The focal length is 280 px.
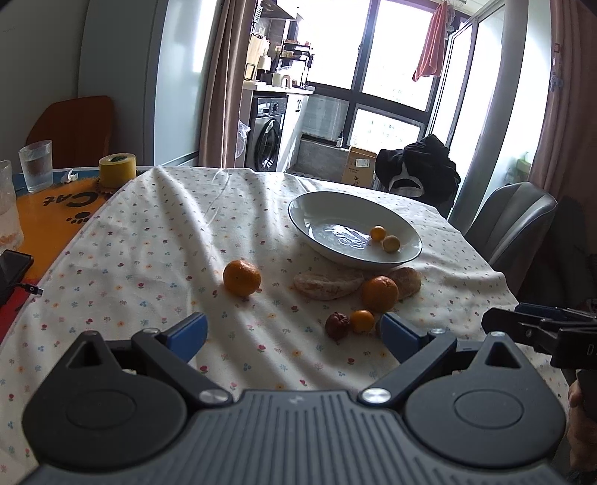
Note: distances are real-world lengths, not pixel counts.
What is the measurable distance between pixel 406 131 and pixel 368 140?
1.415 ft

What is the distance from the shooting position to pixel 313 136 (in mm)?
2909

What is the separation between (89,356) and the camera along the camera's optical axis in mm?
71

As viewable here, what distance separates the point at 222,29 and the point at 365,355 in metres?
1.337

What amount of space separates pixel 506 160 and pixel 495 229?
1.262 ft

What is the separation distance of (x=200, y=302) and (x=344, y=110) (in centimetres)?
290.0

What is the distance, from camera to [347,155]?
2.545m

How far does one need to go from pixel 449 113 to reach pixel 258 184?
2099 millimetres

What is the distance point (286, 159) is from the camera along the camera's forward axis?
8.552 ft

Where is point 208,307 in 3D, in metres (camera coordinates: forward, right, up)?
(0.266, -0.087, -0.059)

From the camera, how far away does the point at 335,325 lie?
260 mm

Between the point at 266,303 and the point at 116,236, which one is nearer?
the point at 266,303

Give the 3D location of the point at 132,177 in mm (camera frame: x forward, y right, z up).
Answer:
(471, -323, 143)

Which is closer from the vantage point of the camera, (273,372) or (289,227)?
(273,372)

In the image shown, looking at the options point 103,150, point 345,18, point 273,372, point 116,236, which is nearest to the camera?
point 273,372

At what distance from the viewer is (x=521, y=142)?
0.990m

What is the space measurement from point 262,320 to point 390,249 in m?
0.234

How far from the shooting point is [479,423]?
4.2 cm

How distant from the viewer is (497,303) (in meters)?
0.357

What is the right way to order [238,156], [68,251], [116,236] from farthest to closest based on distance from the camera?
[238,156]
[116,236]
[68,251]

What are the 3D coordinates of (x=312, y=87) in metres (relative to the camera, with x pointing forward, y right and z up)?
(2.565, 0.188, 1.697)

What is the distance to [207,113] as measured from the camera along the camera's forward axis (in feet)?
3.691

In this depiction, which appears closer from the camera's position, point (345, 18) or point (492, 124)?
point (492, 124)
